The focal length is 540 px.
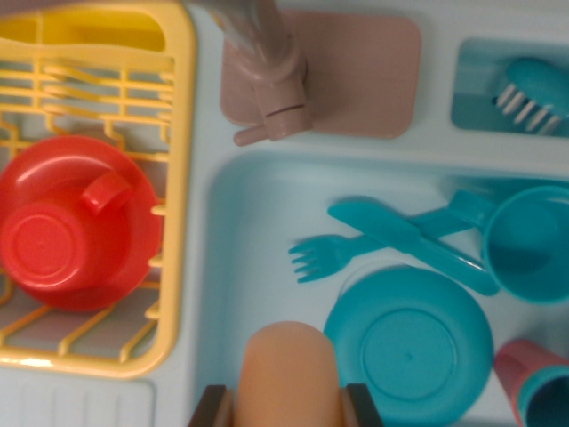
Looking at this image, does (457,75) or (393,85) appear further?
(457,75)

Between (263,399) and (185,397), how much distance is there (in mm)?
138

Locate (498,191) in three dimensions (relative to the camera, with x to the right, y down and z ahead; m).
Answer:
(0.113, -0.015, 0.294)

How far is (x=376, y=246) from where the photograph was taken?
1.031ft

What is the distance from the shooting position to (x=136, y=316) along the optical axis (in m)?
0.31

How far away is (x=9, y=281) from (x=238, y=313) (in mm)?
139

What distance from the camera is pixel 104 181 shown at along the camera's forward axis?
0.926 feet

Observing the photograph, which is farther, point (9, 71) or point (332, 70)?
point (9, 71)

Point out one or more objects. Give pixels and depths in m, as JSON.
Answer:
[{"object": "sink", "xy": [253, 240], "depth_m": 0.318}, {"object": "orange detergent bottle", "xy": [290, 374], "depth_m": 0.152}]

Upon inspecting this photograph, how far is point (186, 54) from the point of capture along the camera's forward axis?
0.805 feet

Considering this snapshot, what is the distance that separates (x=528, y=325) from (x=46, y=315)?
0.27 meters

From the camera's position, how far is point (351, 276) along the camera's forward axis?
319mm

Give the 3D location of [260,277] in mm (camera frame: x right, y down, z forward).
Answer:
(-16, 34, 320)

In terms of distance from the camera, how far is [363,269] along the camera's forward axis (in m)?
0.32

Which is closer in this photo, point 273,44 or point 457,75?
point 273,44

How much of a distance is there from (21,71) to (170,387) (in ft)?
0.61

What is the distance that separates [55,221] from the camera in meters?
0.27

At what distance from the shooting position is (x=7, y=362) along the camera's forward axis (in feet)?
0.87
